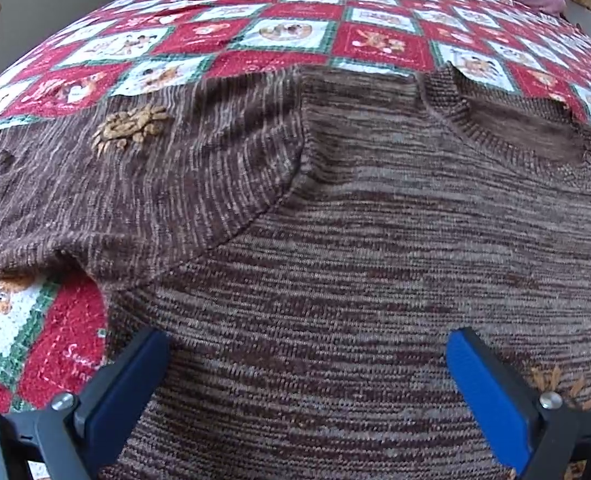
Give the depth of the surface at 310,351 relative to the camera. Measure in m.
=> 0.109 m
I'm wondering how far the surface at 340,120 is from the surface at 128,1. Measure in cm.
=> 68.7 cm
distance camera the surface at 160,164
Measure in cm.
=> 16.7 cm
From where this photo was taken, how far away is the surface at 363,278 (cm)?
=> 12.5 cm
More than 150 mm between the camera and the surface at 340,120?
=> yes
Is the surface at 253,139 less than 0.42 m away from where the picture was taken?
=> yes
